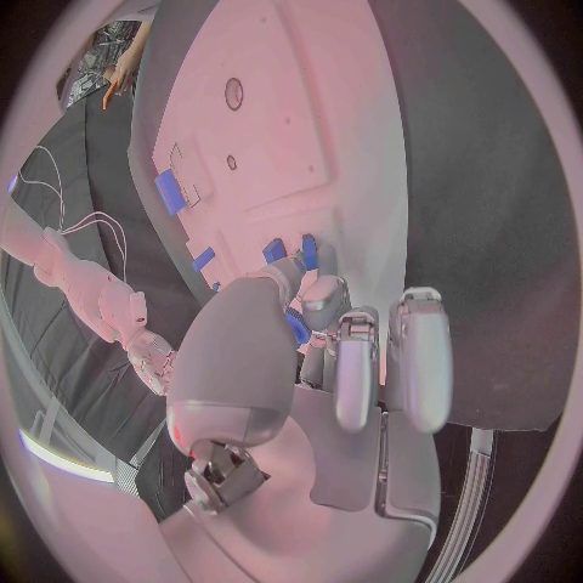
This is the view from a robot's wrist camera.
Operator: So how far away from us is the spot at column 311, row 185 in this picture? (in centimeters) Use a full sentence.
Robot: From the viewpoint of this photo, the spot at column 311, row 185 is 11.2cm away.
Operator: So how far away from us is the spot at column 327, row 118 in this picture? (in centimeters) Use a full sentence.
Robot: From the viewpoint of this photo, the spot at column 327, row 118 is 8.3cm away.
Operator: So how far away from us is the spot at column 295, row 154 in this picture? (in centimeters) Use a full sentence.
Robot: From the viewpoint of this photo, the spot at column 295, row 154 is 10.5cm away.
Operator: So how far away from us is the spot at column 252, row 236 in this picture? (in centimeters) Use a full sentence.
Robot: From the viewpoint of this photo, the spot at column 252, row 236 is 18.7cm away.
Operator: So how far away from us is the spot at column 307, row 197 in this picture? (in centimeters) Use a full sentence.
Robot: From the viewpoint of this photo, the spot at column 307, row 197 is 12.4cm away.
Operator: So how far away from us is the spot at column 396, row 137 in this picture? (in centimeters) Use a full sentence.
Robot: From the viewpoint of this photo, the spot at column 396, row 137 is 7.0cm away.
